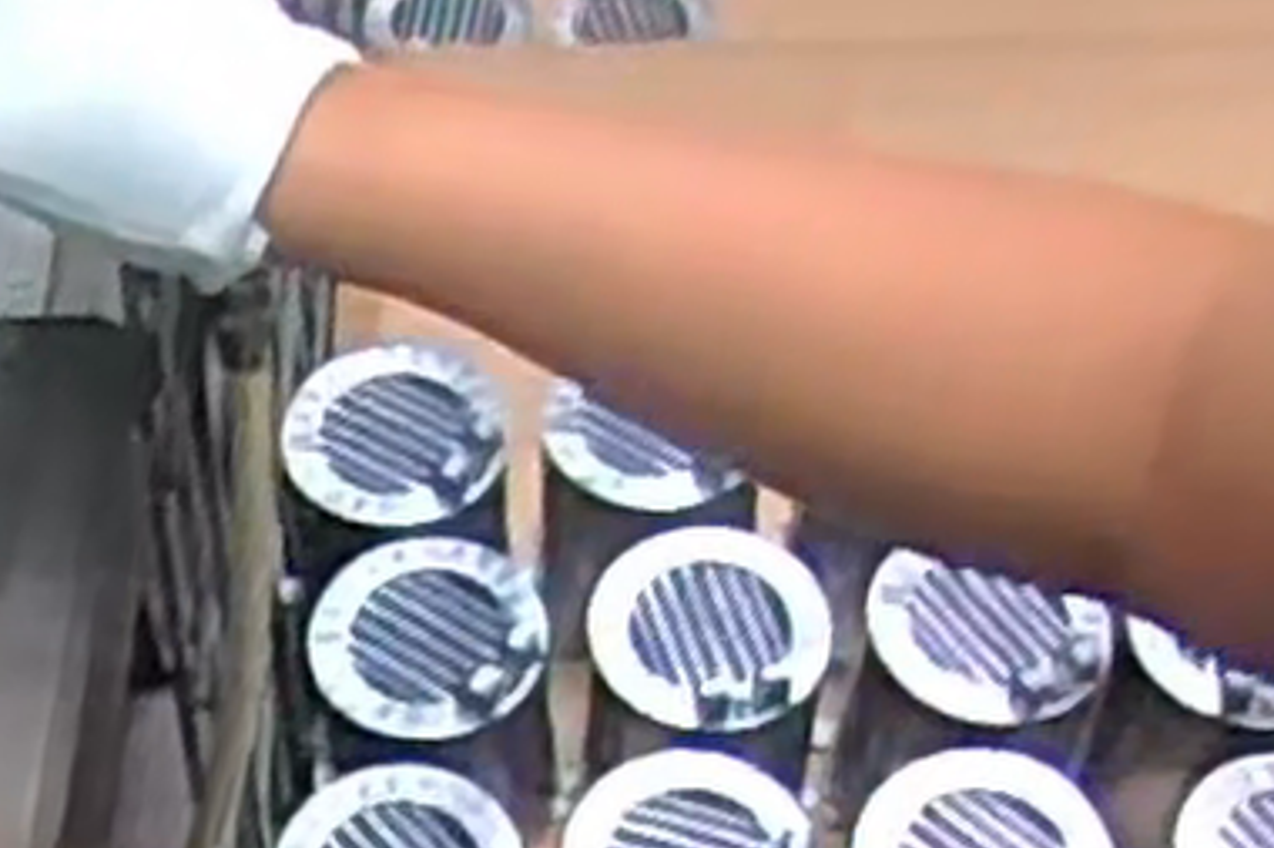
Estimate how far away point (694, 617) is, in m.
0.893
